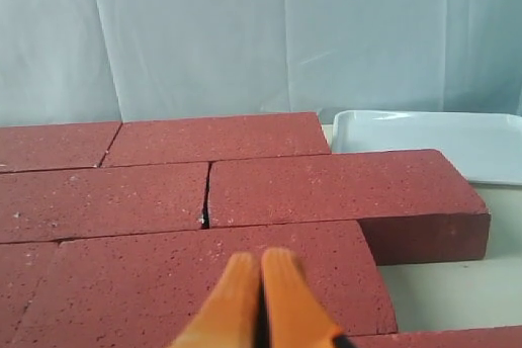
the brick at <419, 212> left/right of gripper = Right
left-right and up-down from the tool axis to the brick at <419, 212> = Right: 13.2 centimeters / down: 11.8 centimeters
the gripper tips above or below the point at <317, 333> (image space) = Above
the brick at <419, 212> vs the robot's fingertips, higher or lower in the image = Higher
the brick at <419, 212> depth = 41.7 centimeters
